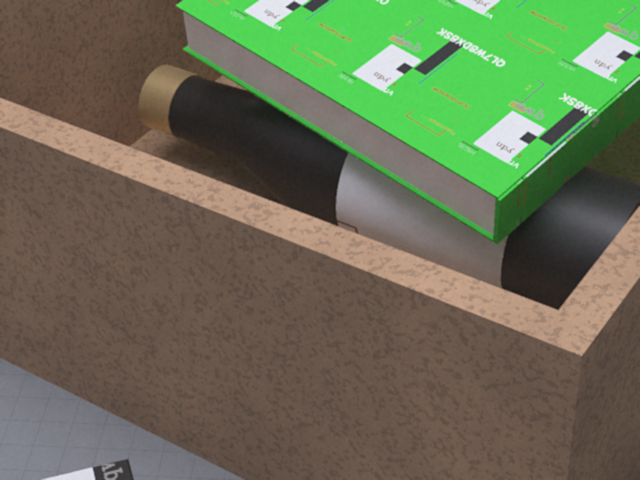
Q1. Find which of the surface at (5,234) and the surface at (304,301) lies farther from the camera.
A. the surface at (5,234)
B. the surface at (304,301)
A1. A

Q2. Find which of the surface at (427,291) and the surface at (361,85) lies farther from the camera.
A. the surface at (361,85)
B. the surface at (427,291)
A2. A

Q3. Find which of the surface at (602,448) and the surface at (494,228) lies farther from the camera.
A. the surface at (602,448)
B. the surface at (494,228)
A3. B

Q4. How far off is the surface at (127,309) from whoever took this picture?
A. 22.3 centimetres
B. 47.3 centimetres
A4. B

